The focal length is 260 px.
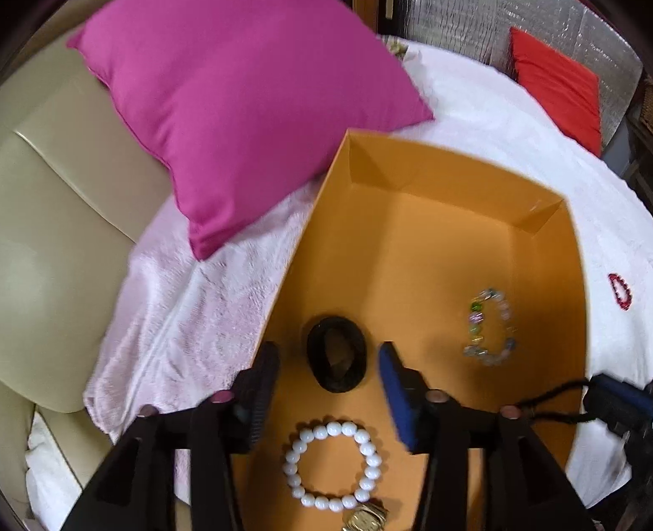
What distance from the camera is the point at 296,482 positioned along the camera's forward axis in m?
0.12

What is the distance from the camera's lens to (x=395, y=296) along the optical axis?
0.18 metres

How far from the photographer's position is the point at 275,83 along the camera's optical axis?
16.3 centimetres

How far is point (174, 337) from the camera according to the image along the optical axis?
0.593 ft

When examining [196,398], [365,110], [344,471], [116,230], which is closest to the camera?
[344,471]

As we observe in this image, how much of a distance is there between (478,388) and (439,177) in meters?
0.17

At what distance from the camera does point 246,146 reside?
0.17m

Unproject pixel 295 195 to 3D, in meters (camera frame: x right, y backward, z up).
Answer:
(-0.028, -0.232, 0.064)

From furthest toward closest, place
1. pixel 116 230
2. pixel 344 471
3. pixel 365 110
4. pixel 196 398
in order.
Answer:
pixel 365 110
pixel 116 230
pixel 196 398
pixel 344 471

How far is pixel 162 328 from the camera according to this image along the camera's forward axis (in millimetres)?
184

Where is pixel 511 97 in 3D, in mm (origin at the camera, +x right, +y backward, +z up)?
(388, -352, 365)

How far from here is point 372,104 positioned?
0.780 ft

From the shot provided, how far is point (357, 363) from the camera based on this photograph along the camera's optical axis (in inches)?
5.98

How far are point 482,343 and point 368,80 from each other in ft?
0.90

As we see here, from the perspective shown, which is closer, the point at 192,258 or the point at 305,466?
the point at 305,466

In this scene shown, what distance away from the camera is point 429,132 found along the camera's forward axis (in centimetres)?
31.1

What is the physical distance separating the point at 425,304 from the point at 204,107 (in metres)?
0.22

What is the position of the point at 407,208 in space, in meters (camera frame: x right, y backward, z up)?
(0.070, -0.215, 0.050)

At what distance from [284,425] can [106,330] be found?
0.20m

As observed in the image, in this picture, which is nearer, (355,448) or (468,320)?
(355,448)

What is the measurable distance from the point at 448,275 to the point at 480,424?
0.14 metres

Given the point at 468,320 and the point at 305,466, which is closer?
the point at 305,466

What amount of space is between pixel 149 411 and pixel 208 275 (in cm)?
15.4
